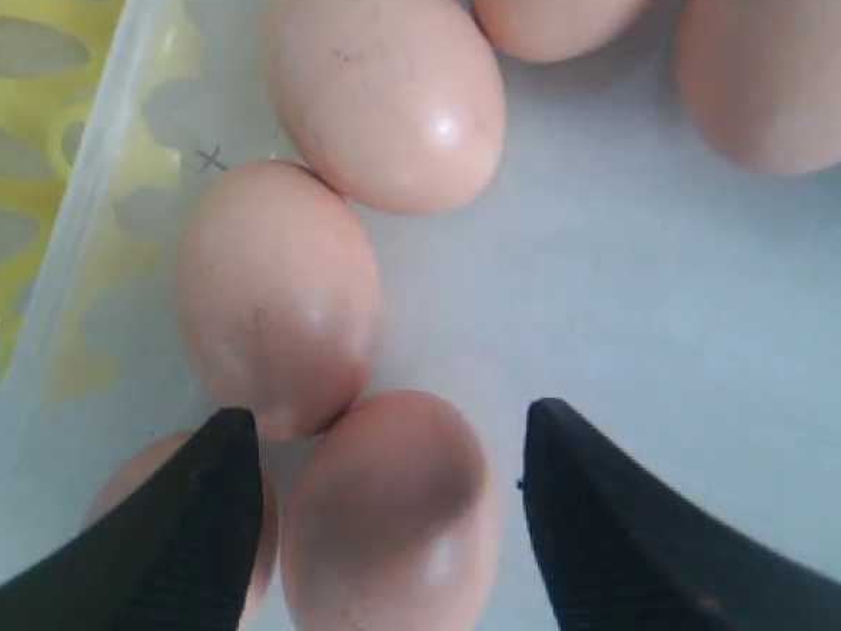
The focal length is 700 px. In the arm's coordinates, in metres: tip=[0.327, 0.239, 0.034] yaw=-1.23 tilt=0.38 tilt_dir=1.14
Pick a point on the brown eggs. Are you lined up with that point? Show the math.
Brown eggs: at (389, 517)
Where the gripper would land: (408, 430)
Gap right in the picture ≈ -0.001 m
Gap up in the picture ≈ -0.012 m
Picture right, in the arm's axes = (cos(yaw), sin(yaw)) = (cos(-1.23), sin(-1.23)) = (0.334, -0.942)
Picture up, in the arm's axes = (-sin(yaw), cos(yaw)) = (0.942, 0.334)
Move = gap right × picture right + gap up × picture up = -0.001 × (0.334, -0.942) + (-0.012) × (0.942, 0.334) = (-0.012, -0.003) m
Goal = tip + move = (0.327, 0.239) + (-0.012, -0.003) = (0.315, 0.236) m
Distance to move = √((-0.012)² + (-0.003)²) = 0.012 m
Lined up (within 0.02 m)? 0.012 < 0.02, so yes
